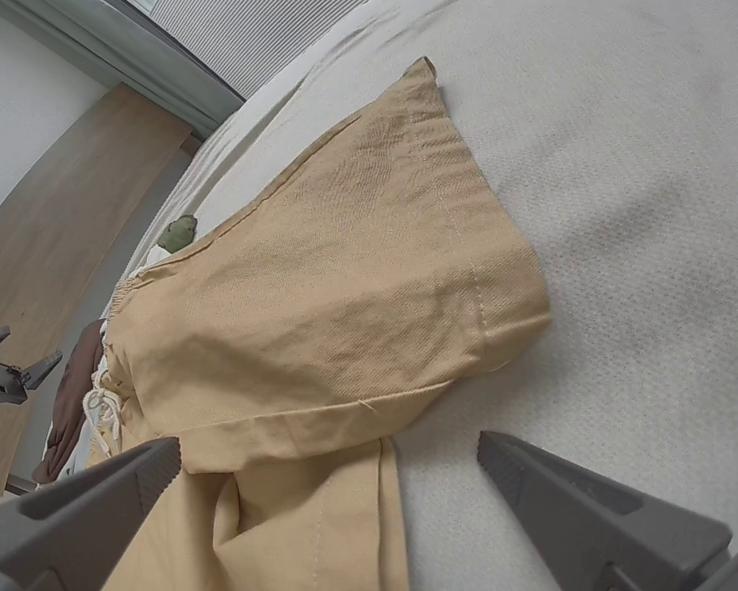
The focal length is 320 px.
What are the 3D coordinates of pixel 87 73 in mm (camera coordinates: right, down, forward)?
(-1156, -934, 847)

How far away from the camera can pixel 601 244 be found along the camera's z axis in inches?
3.52

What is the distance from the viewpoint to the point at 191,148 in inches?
46.49

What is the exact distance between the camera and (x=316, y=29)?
0.89m

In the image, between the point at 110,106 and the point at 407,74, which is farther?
the point at 110,106

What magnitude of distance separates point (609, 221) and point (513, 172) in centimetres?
4.8

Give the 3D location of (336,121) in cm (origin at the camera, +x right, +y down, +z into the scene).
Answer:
(-2.9, -16.7, 28.5)

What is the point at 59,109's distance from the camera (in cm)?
76.5

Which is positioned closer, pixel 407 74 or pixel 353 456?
pixel 353 456

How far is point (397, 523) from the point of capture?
0.08 meters

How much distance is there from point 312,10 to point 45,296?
1.25m

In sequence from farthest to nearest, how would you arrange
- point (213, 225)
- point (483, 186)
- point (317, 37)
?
1. point (317, 37)
2. point (213, 225)
3. point (483, 186)

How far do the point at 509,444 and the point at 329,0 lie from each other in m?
1.25

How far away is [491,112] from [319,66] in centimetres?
46.3

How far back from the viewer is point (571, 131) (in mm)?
114

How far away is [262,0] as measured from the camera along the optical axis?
80.8cm

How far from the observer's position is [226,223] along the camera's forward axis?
13.21 inches

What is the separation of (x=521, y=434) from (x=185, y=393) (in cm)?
13.2

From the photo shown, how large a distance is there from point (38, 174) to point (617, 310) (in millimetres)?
1327

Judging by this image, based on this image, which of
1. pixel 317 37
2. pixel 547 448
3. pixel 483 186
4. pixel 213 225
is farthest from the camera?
pixel 317 37

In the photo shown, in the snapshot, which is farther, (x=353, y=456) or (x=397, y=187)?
(x=397, y=187)

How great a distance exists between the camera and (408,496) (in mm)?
92

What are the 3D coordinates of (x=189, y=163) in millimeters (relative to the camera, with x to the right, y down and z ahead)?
(-752, -561, 1167)
